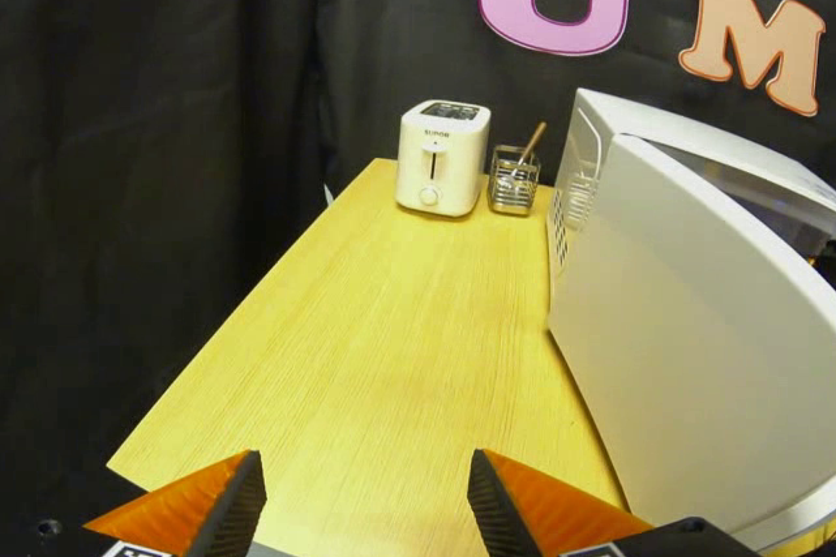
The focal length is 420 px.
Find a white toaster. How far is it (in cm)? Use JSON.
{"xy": [442, 155], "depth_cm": 54.8}
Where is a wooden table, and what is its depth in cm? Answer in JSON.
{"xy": [397, 351], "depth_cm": 39.1}
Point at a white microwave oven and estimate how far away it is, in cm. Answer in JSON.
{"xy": [643, 141], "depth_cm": 25.9}
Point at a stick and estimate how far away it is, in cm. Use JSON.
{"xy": [535, 140], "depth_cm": 63.9}
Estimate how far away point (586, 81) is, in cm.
59.2
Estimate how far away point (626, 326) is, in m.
0.270
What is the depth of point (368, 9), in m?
0.624
